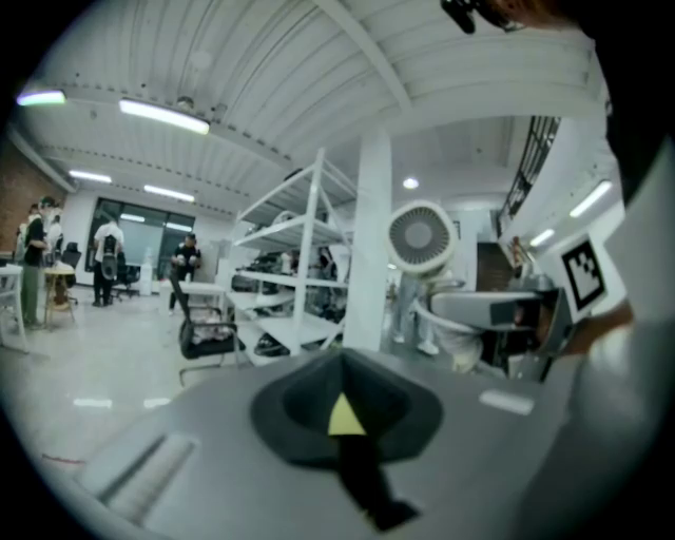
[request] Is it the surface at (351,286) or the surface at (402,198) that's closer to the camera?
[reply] The surface at (351,286)
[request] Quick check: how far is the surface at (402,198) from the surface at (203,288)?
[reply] Approximately 7.29 m
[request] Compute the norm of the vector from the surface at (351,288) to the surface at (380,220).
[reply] Approximately 0.59 m
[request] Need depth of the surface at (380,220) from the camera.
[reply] Approximately 1.22 m
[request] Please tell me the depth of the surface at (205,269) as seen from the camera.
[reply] Approximately 3.87 m
